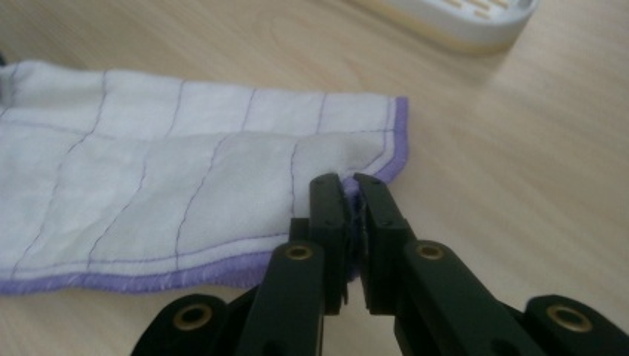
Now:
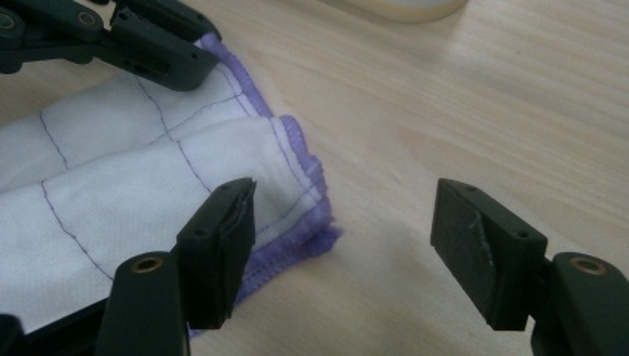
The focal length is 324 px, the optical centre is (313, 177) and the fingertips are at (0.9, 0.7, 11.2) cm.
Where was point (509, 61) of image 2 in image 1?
[539, 91]
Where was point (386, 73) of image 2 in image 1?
[444, 87]
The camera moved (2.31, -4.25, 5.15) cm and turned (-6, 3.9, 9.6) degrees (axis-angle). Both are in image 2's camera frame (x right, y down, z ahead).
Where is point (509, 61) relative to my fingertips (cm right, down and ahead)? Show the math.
Same point in image 1: (539, 91)
Lens distortion: small
With the camera's turn undone = (539, 91) rotated by (6, -3.9, -9.6) degrees = (496, 23)
Parallax in y = 23 - 61 = -38 px
Pixels from centre = 23 - 177 = -154 px
Depth = (focal length × move down - pixels from centre × move ahead) / parallax = (324 × (-4.25) - (-154) × 5.15) / (-38) = (-1377 - (-793.1)) / (-38) = -583.9 / (-38) = 15.4 cm
Right of the camera = (x - centre x) × depth / focal length = (509 - 313) × 15.4 / 324 = 9.3 cm
Down from the camera = (y - centre y) × depth / focal length = (61 - 177) × 15.4 / 324 = -5.5 cm
From the fingertips = (right, down, depth) - fingertips = (9.3, -5.5, 15.4) - (0.9, 0.7, 11.2) = (8.4, -6.2, 4.2) cm
Would the fingertips close on that exact spot? no
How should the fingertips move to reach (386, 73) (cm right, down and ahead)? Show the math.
Same point in image 1: (444, 87)
Lens distortion: small
With the camera's turn undone = (444, 87) rotated by (6, -3.9, -9.6) degrees = (404, 33)
Parallax in y = 33 - 73 = -40 px
Pixels from centre = 33 - 177 = -144 px
Depth = (focal length × move down - pixels from centre × move ahead) / parallax = (324 × (-4.25) - (-144) × 5.15) / (-40) = (-1377 - (-741.6)) / (-40) = -635.4 / (-40) = 15.9 cm
Right of the camera = (x - centre x) × depth / focal length = (386 - 313) × 15.9 / 324 = 3.6 cm
Down from the camera = (y - centre y) × depth / focal length = (73 - 177) × 15.9 / 324 = -5.1 cm
From the fingertips = (right, down, depth) - fingertips = (3.6, -5.1, 15.9) - (0.9, 0.7, 11.2) = (2.7, -5.8, 4.7) cm
Would the fingertips close on that exact spot? no
